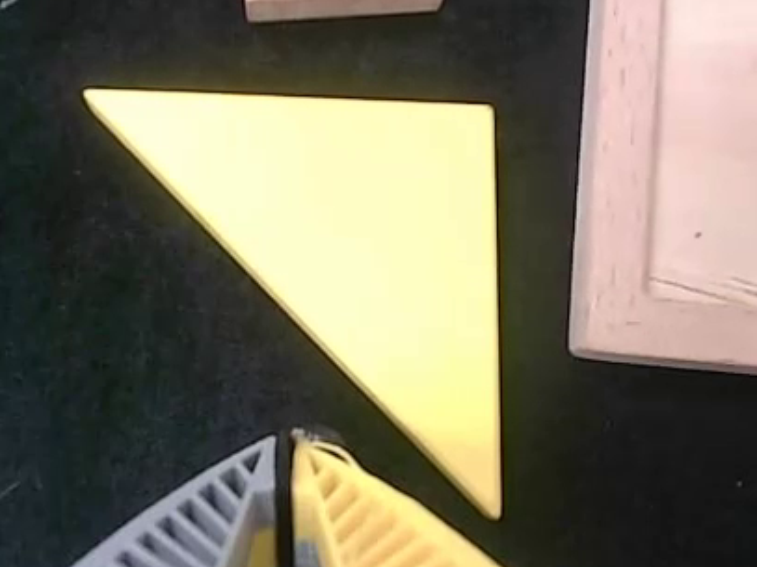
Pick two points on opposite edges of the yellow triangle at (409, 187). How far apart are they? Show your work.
True span ~ 4.9 cm
Endpoints: (285, 309), (491, 108)
Span in the image = sqrt((491 - 285)**2 + (309 - 108)**2) = 288 px
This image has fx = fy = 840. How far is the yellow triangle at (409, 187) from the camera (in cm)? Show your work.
Depth = focal length * true span / span in the image = 840 * 4.9 / 288 = 14.3 cm
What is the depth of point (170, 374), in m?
0.138
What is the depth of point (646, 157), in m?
0.143
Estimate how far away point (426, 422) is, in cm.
13.8
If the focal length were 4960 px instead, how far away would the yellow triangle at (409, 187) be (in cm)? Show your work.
Depth = focal length * true span / span in the image = 4960 * 4.9 / 288 = 84.4 cm
